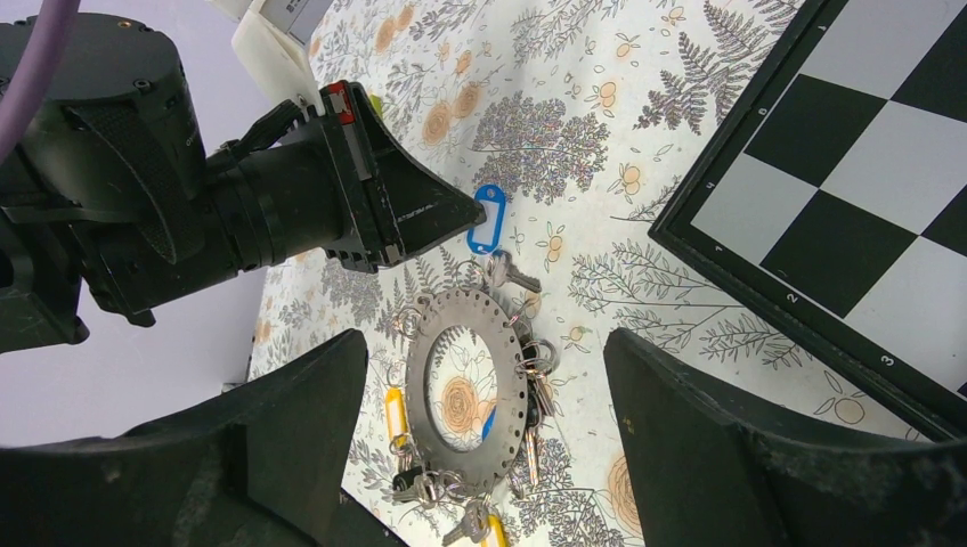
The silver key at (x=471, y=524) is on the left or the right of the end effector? Left.
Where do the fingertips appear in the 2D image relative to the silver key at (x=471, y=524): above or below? Above.
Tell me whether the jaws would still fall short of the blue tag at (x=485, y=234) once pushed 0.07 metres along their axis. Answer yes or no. Yes.
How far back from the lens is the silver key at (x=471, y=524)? ~0.32 metres.
